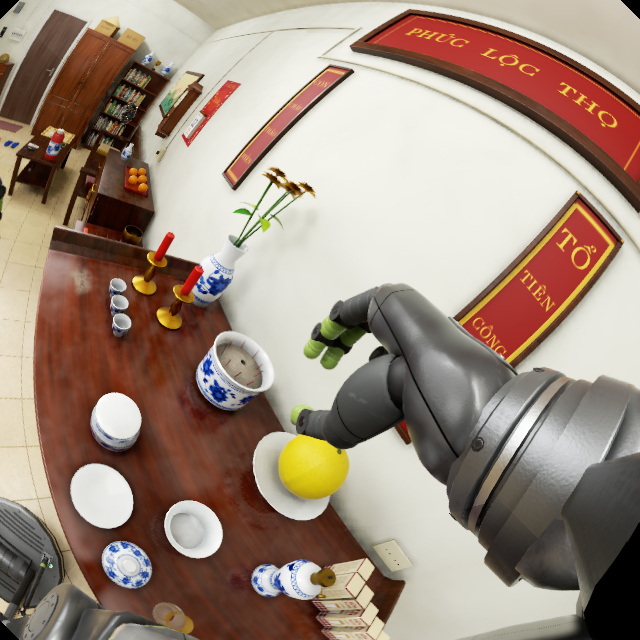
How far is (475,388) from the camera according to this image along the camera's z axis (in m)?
0.07

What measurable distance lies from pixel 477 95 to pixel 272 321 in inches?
38.19

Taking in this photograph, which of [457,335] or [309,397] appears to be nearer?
[457,335]

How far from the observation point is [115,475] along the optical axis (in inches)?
11.57

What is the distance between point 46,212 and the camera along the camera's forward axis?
1545 mm

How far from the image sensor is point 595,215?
1.094ft

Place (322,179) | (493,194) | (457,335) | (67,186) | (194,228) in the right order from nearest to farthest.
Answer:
(457,335) < (493,194) < (322,179) < (194,228) < (67,186)

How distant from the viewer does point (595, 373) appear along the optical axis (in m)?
0.34

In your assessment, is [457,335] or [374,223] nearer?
[457,335]

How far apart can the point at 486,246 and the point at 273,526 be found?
779 mm

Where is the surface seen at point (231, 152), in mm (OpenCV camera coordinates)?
(-425, -804, 1047)

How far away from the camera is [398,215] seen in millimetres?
614

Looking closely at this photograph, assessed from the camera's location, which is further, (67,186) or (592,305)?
(67,186)

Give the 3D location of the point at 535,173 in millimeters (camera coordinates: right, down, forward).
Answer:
(530, -360, 426)

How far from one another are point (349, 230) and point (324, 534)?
0.80m

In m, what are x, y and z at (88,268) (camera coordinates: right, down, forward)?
(-0.621, -0.138, 0.510)

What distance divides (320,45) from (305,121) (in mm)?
691

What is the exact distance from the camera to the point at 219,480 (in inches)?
17.81

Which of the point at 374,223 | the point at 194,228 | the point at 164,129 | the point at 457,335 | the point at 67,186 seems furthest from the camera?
the point at 67,186

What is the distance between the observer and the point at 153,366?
522 mm

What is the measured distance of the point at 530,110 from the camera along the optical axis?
385 millimetres

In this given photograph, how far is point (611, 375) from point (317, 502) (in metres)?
0.74

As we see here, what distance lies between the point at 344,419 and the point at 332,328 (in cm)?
8.5
